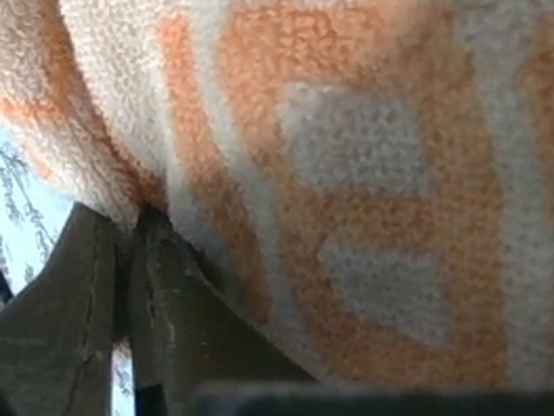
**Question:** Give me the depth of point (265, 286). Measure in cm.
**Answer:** 11.3 cm

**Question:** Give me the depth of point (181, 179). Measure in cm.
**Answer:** 11.8 cm

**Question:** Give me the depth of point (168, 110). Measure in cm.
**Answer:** 11.4 cm

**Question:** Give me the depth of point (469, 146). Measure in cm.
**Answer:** 7.9 cm

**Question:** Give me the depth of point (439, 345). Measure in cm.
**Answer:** 9.2 cm

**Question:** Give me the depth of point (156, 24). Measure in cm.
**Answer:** 10.8 cm

